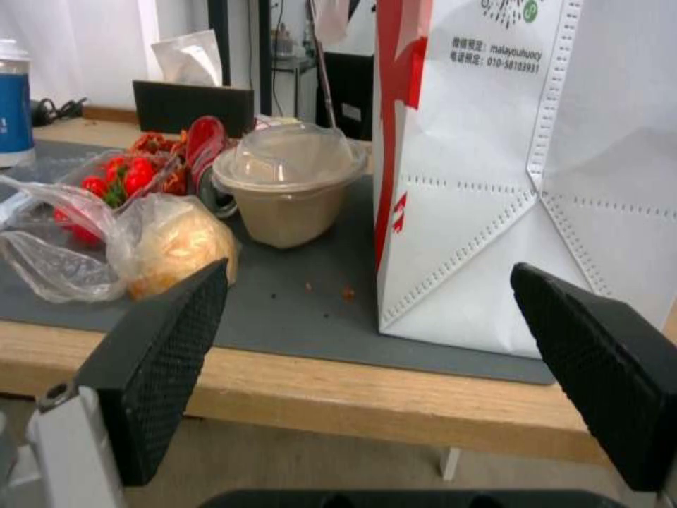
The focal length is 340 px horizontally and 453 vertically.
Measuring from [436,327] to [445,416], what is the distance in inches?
2.23

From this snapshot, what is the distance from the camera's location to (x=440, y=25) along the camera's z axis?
0.20 metres

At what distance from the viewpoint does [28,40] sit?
31.07 inches

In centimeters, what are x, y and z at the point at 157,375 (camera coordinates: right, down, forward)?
(-4.3, 2.2, 8.0)

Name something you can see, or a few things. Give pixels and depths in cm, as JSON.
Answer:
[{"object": "black tissue box", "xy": [194, 106], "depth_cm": 71.6}, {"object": "dark grey mat", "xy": [304, 318], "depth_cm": 28.8}, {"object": "table", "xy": [395, 409], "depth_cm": 22.7}]

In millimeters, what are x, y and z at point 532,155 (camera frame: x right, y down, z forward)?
(126, -48, 225)

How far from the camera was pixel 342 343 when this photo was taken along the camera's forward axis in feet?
0.88

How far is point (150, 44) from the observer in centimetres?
76.5

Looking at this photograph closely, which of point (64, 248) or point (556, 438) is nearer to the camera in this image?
point (556, 438)

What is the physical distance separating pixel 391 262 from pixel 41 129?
78.7 centimetres

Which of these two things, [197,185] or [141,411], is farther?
[197,185]

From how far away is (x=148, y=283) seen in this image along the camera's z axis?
0.27 m

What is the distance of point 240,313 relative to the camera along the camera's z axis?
0.29m

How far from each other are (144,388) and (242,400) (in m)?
0.16

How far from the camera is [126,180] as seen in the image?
0.41 metres

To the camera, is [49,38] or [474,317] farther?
[49,38]

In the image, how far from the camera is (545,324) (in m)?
0.10

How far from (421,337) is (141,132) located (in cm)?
69.8
